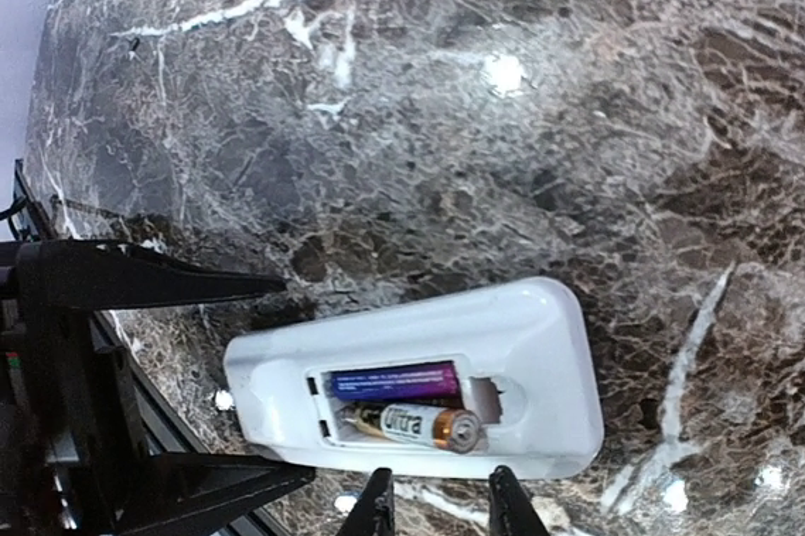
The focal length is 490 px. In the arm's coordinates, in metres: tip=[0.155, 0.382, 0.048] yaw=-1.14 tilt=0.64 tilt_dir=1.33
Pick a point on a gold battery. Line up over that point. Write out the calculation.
Gold battery: at (450, 430)
Going straight down, the gripper lands at: (468, 462)
Error right in the picture: about -0.003 m
Error up in the picture: about 0.009 m
Picture right, in the arm's axes = (cos(yaw), sin(yaw)) = (cos(-1.14), sin(-1.14)) = (0.418, -0.909)
Picture up, in the arm's axes = (-sin(yaw), cos(yaw)) = (0.909, 0.418)
Move = error right * picture right + error up * picture up = -0.003 * (0.418, -0.909) + 0.009 * (0.909, 0.418) = (0.007, 0.006) m
Goal = tip + move = (0.155, 0.382) + (0.007, 0.006) = (0.162, 0.388) m
Length of the move = sqrt(0.007^2 + 0.006^2) = 0.009 m
Lined up already (within 0.02 m)? 0.009 < 0.02, so yes
